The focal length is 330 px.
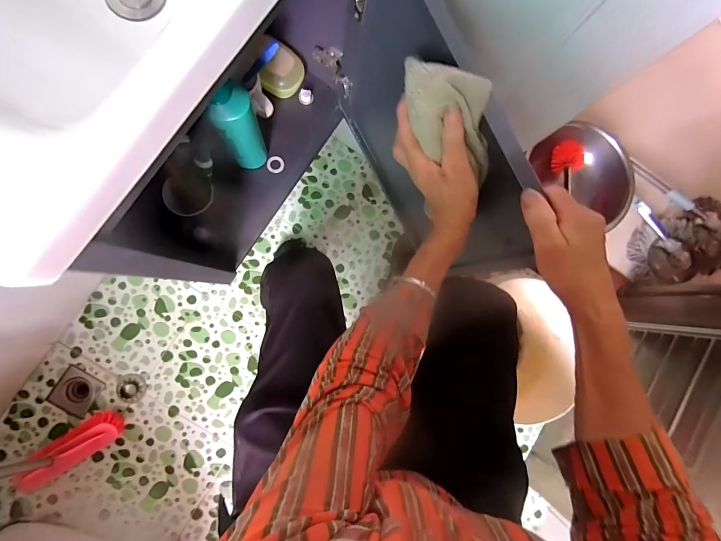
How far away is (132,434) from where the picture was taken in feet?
2.858

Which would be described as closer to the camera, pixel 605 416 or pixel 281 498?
pixel 281 498

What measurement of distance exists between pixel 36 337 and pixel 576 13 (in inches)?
56.10

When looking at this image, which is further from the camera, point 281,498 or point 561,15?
point 561,15

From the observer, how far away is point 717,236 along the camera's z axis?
104.5 cm

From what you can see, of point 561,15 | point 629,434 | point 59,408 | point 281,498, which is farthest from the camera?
point 59,408

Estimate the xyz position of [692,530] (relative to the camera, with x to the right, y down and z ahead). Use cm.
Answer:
(26.0, 20.3, 25.7)

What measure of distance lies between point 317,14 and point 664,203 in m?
1.180

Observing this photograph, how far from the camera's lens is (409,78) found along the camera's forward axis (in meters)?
0.331

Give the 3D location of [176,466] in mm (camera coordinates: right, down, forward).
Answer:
(-489, 520, 871)

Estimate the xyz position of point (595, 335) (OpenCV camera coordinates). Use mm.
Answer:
(214, 60, 299)

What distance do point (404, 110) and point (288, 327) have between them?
311 mm

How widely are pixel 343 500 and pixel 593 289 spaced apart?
27.1cm

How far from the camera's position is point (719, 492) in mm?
605

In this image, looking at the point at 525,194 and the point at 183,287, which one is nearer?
the point at 525,194

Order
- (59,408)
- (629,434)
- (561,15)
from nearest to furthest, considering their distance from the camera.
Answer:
(629,434), (561,15), (59,408)

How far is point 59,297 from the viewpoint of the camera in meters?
1.017

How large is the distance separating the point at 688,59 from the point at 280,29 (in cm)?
161.6

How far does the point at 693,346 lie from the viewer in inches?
30.89

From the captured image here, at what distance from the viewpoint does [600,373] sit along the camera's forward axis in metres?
0.300

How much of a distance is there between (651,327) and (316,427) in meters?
1.048

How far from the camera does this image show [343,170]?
992mm

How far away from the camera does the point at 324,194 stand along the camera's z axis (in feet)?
3.230
